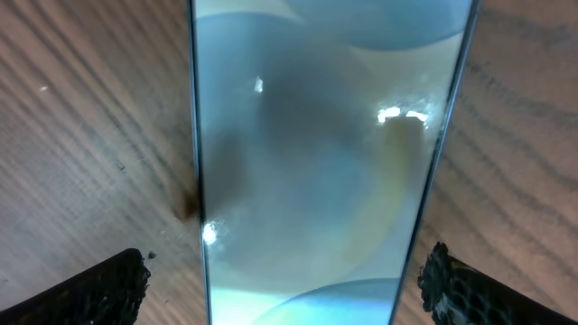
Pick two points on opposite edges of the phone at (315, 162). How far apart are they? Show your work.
Actual size ≈ 7.5 cm
Endpoints: (199, 162), (433, 162)
Size in pixels = 433 - 199 = 234 px
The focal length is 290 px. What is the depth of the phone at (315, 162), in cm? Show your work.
Distance from the camera = focal length * actual size / size in pixels = 290 * 7.5 / 234 = 9.3 cm
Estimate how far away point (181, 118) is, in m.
0.097
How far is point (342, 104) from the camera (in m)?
0.085
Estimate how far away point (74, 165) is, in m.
0.104
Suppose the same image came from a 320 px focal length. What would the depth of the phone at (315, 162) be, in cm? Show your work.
Distance from the camera = focal length * actual size / size in pixels = 320 * 7.5 / 234 = 10.3 cm
